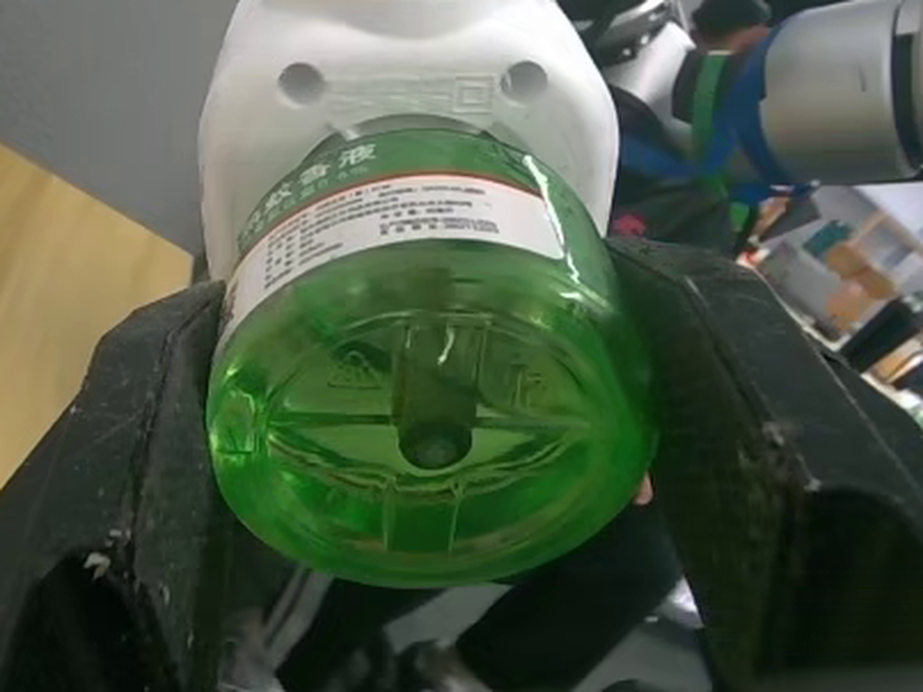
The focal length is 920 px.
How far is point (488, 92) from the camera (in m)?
0.101
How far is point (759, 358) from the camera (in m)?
0.069
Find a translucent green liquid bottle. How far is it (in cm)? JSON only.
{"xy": [429, 386], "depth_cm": 8.2}
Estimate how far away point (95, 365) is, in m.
0.081
